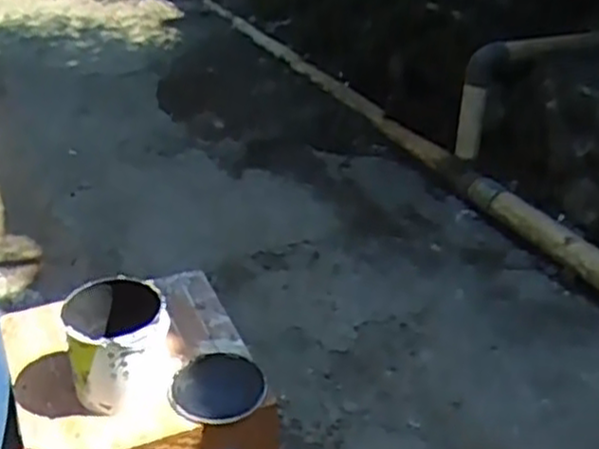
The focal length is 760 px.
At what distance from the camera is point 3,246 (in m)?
2.592

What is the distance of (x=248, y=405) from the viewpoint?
4.555 ft

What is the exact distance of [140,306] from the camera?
1.452 metres

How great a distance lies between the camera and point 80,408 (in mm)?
1394

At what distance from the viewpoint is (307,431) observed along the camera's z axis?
6.627 ft

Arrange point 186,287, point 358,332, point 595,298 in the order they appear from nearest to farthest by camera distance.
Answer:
point 186,287
point 358,332
point 595,298

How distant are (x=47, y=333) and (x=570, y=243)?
1.961 m

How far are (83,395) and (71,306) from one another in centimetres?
16.6

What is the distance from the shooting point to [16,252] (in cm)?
255.4

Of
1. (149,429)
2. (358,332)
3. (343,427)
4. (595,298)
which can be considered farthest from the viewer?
(595,298)

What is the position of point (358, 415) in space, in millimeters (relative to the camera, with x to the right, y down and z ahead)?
(165, 532, 2114)

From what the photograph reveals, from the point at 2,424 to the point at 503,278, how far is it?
186.9cm

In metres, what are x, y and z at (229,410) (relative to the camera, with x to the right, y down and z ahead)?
(-0.128, 0.341, 1.381)

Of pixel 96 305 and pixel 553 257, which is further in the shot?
pixel 553 257

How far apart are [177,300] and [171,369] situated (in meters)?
0.221

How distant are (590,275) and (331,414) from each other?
107.4 centimetres

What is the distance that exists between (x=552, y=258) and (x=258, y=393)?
175.3cm

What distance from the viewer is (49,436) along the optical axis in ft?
4.410

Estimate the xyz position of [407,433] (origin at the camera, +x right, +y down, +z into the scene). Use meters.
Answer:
(0.291, 0.566, 2.062)

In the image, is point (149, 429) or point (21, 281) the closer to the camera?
point (149, 429)

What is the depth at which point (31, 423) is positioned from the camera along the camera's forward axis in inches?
53.41

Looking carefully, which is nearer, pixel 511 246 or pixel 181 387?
pixel 181 387

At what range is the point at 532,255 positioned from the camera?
9.282ft
